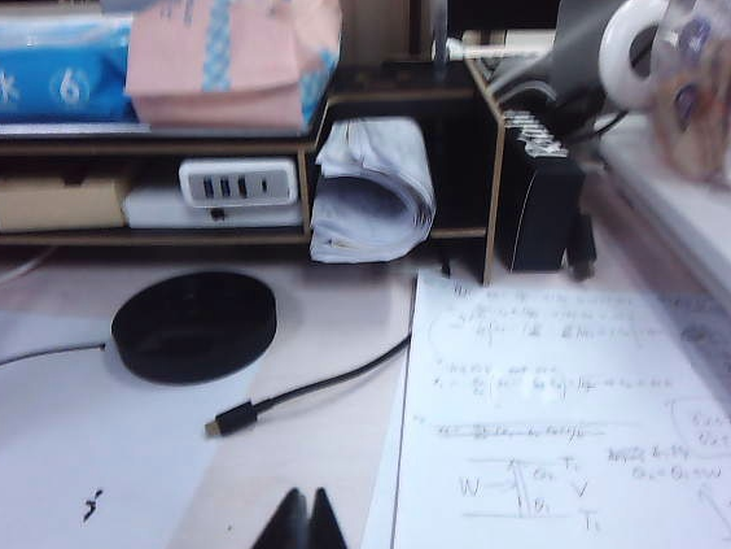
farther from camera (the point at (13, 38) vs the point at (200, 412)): the point at (13, 38)
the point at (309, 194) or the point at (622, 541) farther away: the point at (309, 194)
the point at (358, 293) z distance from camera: 0.419 m
